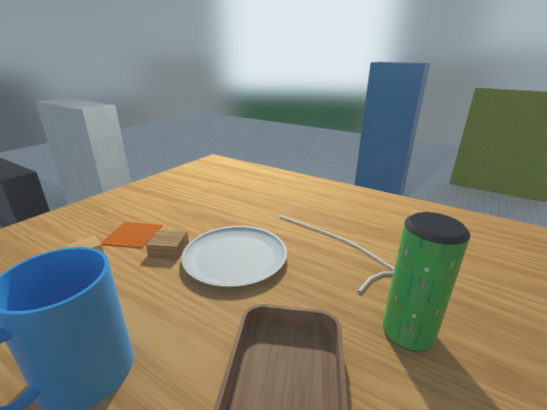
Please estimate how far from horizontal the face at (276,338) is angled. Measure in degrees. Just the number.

0

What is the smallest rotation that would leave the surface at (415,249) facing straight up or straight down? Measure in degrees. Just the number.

90

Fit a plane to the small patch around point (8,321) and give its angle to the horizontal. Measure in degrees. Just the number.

90

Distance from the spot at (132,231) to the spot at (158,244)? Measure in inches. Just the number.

4

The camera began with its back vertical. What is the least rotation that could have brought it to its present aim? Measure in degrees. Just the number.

26

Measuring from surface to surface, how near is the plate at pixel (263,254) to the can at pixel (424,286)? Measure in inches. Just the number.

5

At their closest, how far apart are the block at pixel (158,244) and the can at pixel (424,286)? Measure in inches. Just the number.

11

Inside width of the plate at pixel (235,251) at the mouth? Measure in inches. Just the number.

6

